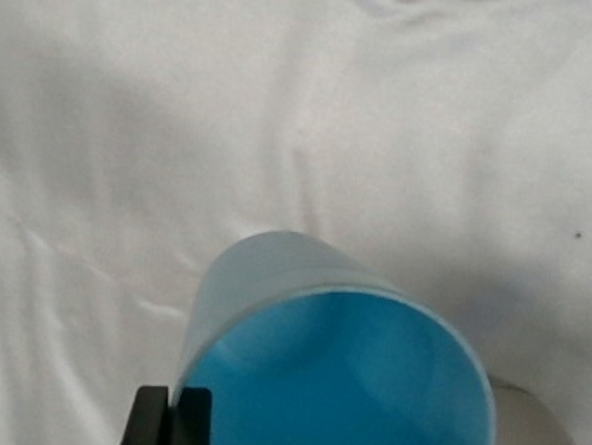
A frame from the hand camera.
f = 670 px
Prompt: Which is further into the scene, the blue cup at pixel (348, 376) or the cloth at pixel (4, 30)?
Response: the cloth

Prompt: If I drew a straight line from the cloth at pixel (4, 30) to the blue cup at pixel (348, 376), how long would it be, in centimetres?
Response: roughly 24.1 cm

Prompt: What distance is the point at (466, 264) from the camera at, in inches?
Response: roughly 14.8 in

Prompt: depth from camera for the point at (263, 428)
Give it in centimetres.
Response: roughly 21.6 cm

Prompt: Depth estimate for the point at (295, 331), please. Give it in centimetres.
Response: roughly 24.6 cm

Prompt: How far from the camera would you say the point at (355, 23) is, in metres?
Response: roughly 0.331 m

